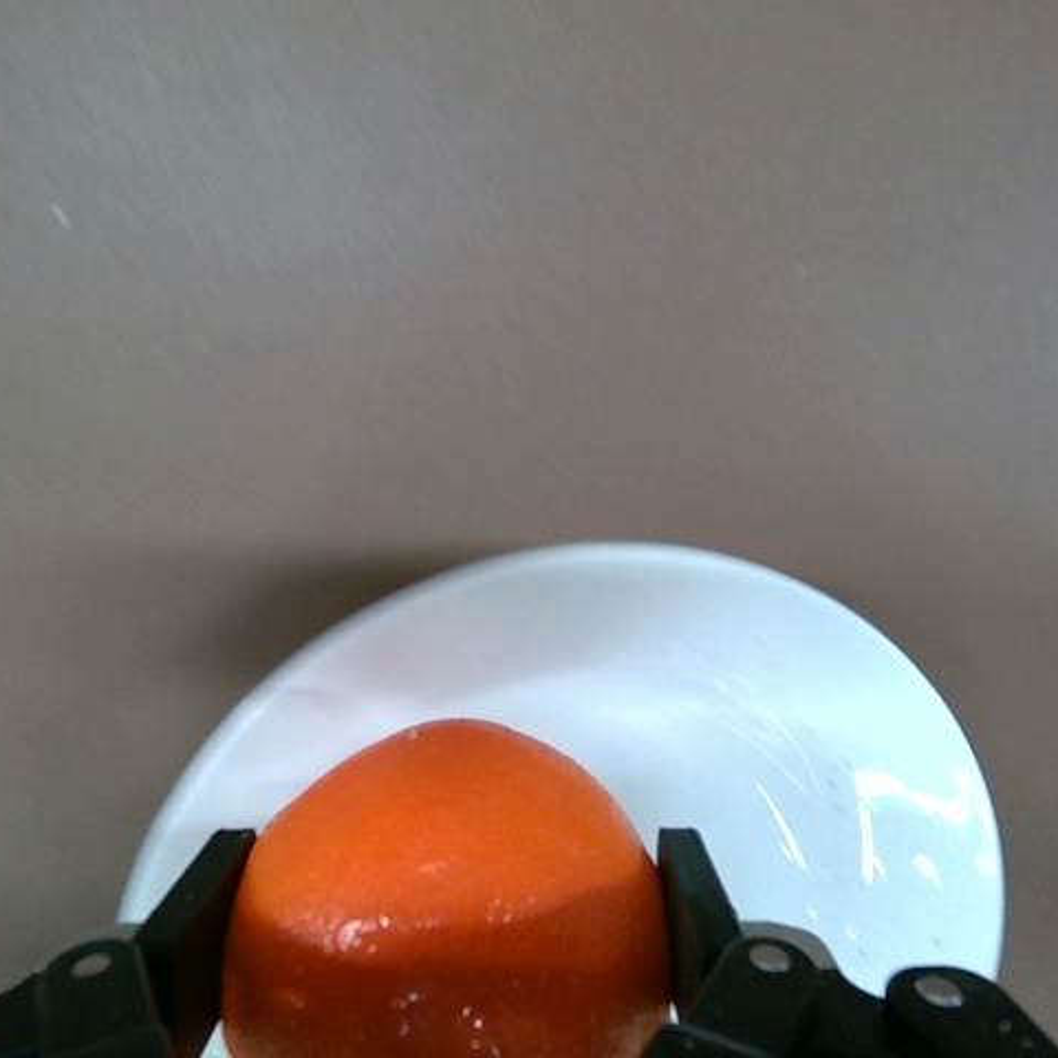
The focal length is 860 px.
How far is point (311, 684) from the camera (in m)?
0.194
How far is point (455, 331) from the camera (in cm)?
21.0
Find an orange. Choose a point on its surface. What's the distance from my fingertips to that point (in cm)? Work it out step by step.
Where the fingertips would meet: pixel (455, 861), depth ≈ 16.4 cm
Orange: pixel (455, 898), depth ≈ 12.3 cm
Forward = object depth - fingertip depth = 12.3 - 16.4 = -4.1 cm
Right of the fingertips ≈ 0.2 cm
Down from the fingertips ≈ -1.0 cm
Total distance = sqrt(forward^2 + right^2 + down^2) = sqrt((-4.1)^2 + 0.2^2 + (-1.0)^2) = 4.2 cm
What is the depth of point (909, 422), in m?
0.236
